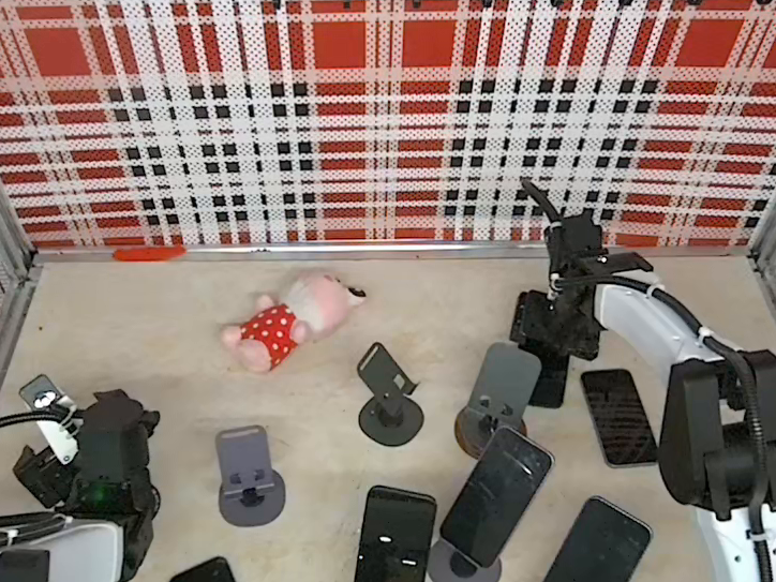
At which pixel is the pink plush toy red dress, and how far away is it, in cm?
(270, 333), 105.0 cm
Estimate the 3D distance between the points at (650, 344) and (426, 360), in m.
0.412
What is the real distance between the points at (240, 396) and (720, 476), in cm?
62.1
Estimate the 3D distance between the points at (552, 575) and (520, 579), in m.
0.096
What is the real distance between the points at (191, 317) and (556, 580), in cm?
63.1
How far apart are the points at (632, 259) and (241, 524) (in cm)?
54.6
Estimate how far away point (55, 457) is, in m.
0.813
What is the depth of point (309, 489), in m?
0.989
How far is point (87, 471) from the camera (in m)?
0.718
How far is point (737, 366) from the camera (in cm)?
68.4
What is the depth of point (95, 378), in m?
1.087
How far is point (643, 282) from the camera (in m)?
0.804
